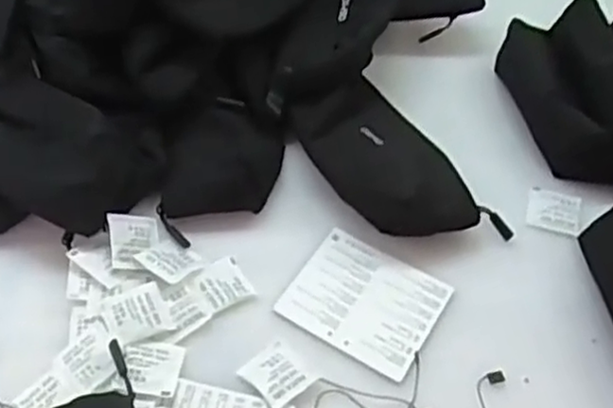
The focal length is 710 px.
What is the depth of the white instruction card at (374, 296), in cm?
50.9
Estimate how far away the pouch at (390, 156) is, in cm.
56.2
